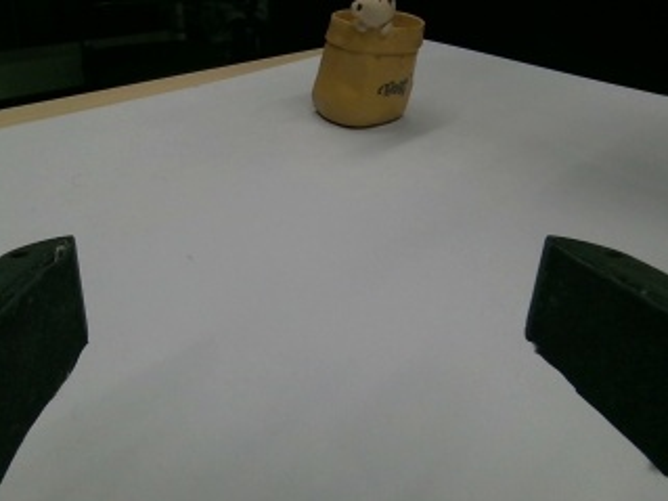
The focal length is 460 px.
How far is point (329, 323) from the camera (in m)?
0.20
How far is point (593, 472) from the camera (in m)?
0.15
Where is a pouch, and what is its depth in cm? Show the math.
Position in the image: (367, 68)
Opposite edges: (323, 52), (413, 74)
Size in pixels = sqrt((413 - 323)^2 + (74 - 52)^2) = 93 px
Physical size: about 7.4 cm
Depth = focal length * physical size / size in pixels = 460 * 7.4 / 93 = 36.6 cm
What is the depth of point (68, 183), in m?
0.29
